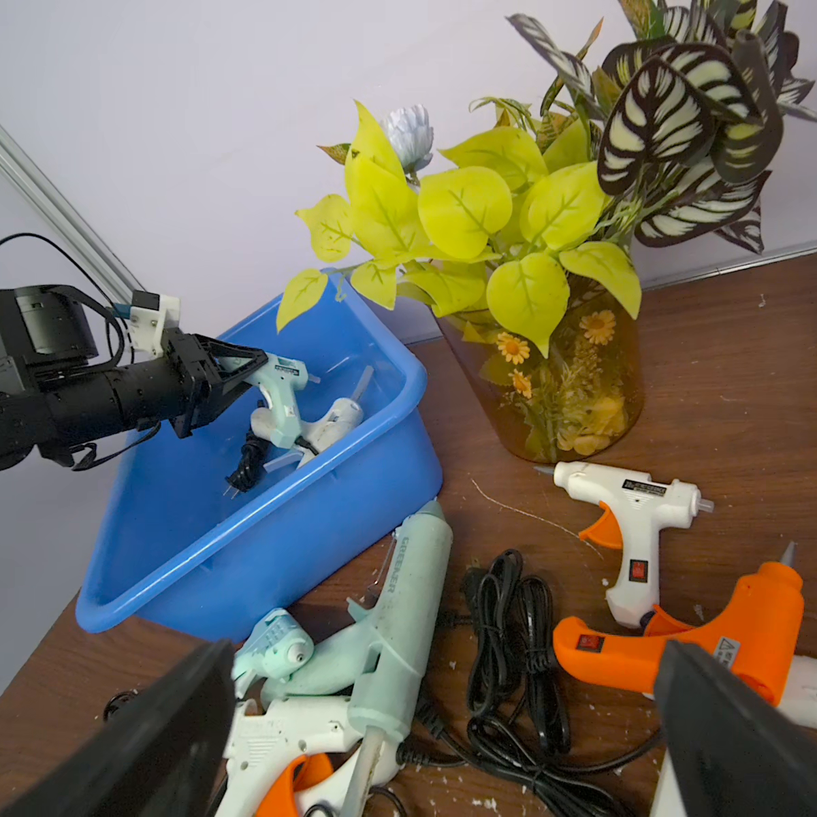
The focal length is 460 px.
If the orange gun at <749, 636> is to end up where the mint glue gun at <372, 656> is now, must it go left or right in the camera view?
Left.
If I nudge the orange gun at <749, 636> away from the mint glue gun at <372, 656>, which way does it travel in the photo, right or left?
Right.
